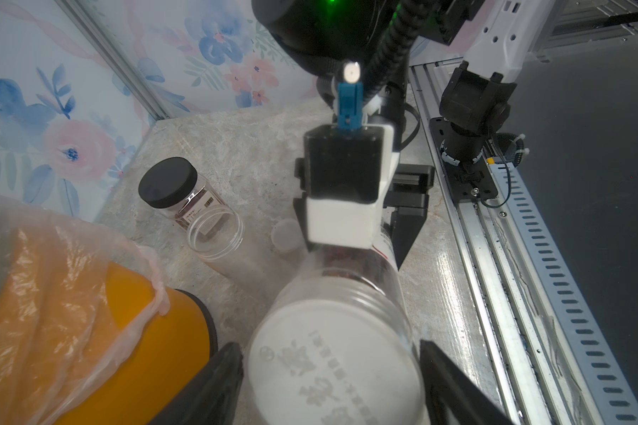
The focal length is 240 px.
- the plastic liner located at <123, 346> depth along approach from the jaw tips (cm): 6.8
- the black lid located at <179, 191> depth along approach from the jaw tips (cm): 27.2
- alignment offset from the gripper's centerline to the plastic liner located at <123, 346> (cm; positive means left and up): (+17.2, -9.1)
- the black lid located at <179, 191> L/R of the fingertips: left
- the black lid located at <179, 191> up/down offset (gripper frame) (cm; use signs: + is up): -4.2
